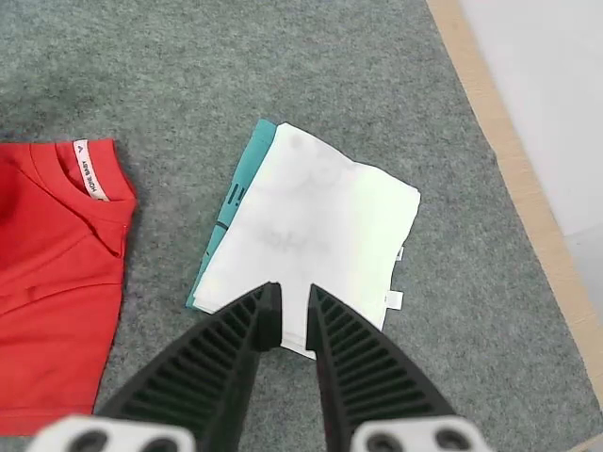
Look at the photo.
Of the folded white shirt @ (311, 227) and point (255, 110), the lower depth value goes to the folded white shirt @ (311, 227).
